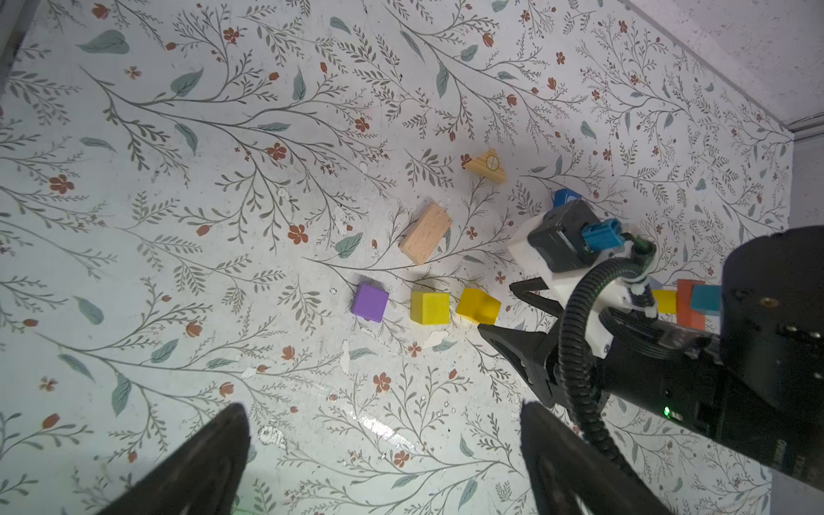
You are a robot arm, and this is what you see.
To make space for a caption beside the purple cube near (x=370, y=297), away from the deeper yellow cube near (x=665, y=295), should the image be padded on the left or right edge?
left

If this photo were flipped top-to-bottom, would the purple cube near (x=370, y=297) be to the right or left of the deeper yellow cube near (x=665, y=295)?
left

